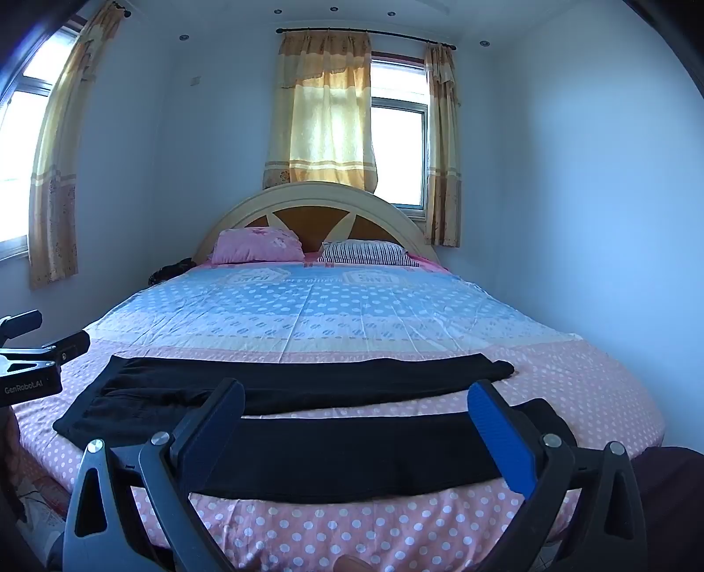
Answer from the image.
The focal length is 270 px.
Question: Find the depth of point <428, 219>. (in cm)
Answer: about 192.7 centimeters

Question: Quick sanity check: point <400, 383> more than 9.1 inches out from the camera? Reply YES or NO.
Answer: YES

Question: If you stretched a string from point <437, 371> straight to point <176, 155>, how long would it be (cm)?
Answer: about 242.7 centimeters

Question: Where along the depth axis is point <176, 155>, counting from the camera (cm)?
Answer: about 168.2 centimeters

